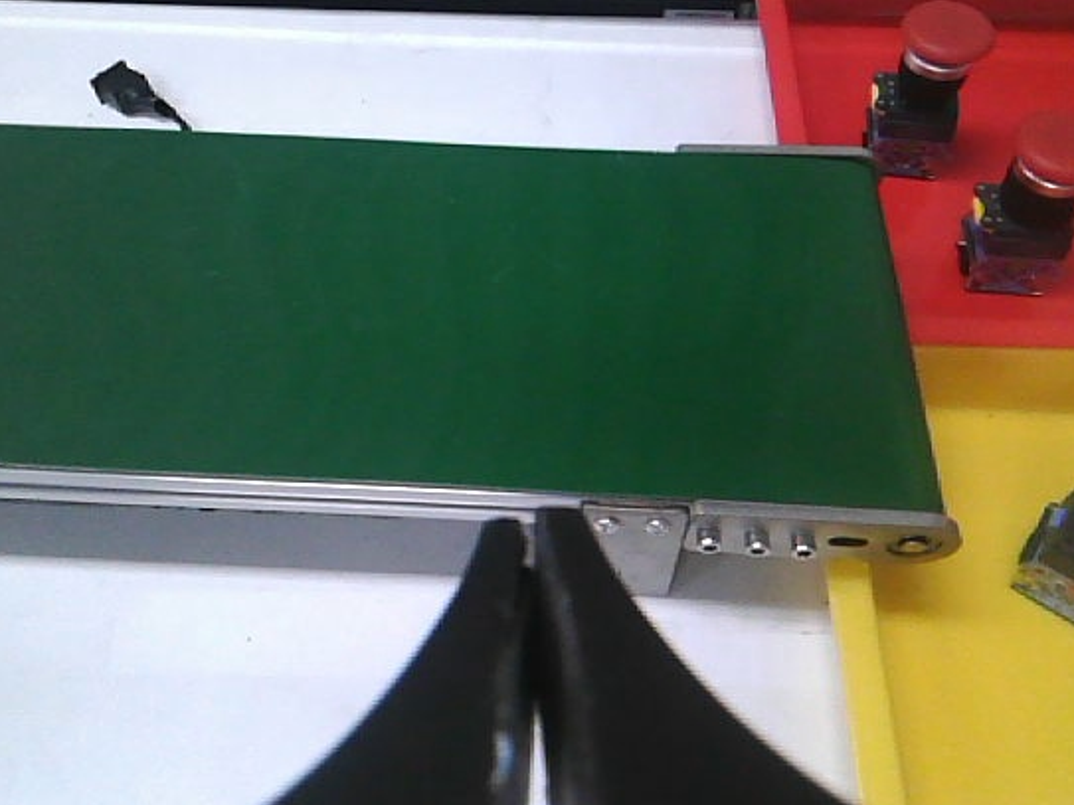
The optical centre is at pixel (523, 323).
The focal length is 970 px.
Input: x, y, z in mm of the red button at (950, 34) relative to the camera (x right, y up, z forward)?
Output: (178, 120, 410)
